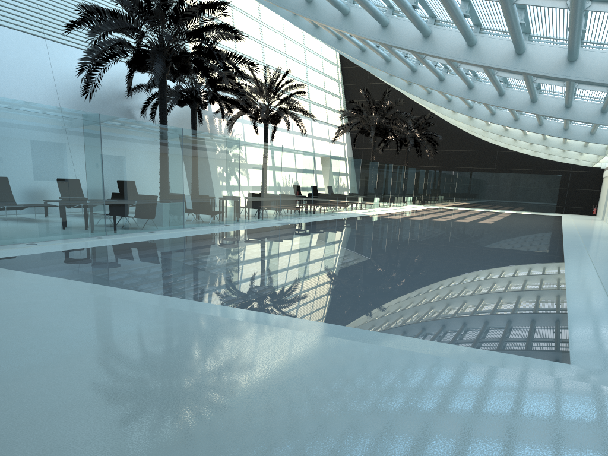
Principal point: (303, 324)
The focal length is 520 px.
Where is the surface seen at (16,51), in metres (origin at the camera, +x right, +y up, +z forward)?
(-9.22, 8.73, 16.59)

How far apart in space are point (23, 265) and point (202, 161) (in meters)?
7.75

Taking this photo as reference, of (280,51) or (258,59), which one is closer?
(258,59)

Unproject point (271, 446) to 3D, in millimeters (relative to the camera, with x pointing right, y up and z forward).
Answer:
(-182, -687, 2904)

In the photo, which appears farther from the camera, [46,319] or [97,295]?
[97,295]

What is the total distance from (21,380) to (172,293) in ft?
10.5

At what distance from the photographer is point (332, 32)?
16.7m

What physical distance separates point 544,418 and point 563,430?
0.57ft

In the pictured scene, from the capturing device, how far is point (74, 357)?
4.14m

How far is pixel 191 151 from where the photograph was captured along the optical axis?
1428cm

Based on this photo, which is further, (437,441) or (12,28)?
(12,28)

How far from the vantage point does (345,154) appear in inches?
1644

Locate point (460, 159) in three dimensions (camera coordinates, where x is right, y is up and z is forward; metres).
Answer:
(12.01, 12.66, 39.74)

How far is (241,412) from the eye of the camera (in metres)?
3.31

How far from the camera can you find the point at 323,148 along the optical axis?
124 feet

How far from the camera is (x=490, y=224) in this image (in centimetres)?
2327

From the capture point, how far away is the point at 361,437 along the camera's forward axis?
3.06 meters

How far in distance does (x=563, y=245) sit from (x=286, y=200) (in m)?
9.71

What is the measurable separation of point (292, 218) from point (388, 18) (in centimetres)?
971

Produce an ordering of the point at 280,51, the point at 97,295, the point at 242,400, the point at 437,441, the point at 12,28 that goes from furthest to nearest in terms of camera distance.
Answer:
the point at 280,51, the point at 12,28, the point at 97,295, the point at 242,400, the point at 437,441

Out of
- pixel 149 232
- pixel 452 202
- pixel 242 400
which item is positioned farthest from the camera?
pixel 452 202

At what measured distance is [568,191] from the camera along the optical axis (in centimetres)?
3708

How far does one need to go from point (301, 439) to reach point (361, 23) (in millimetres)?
11010
